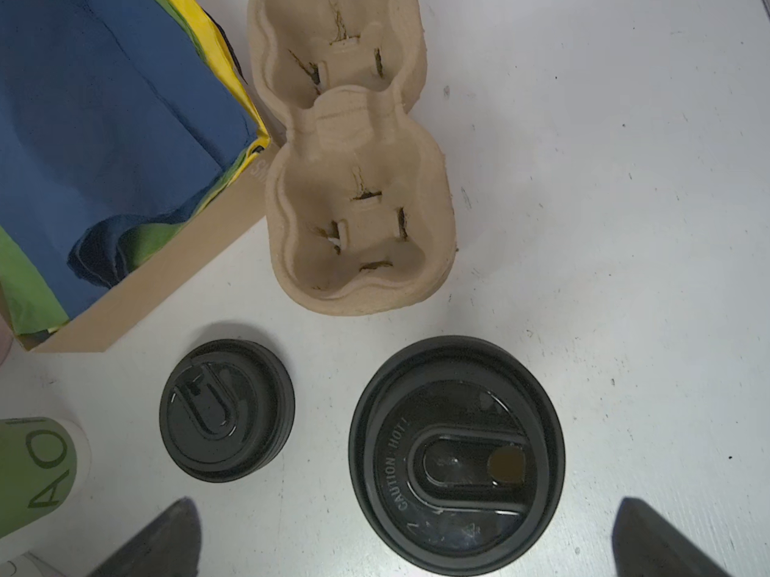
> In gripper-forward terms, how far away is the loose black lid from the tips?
Approximately 141 mm.
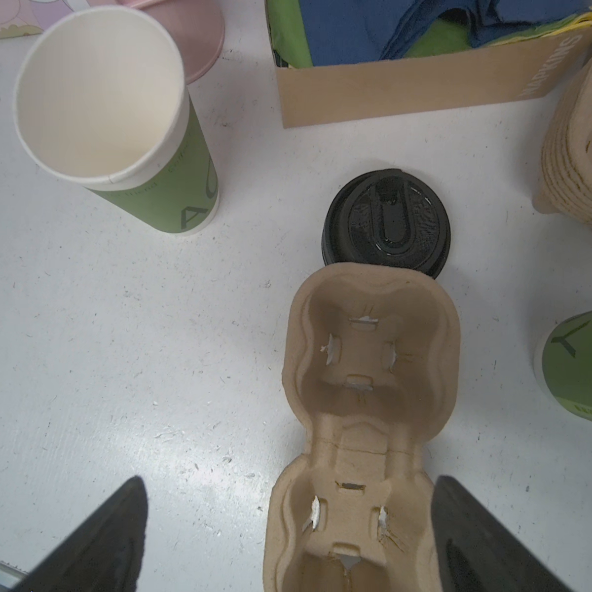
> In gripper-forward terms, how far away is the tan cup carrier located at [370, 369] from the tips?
Approximately 131 mm.
